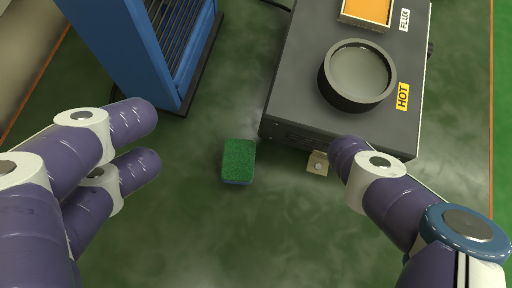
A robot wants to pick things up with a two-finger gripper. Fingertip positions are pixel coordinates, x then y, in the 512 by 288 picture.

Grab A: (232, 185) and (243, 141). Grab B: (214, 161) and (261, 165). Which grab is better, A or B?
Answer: B

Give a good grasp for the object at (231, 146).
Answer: [[214, 161], [261, 165]]

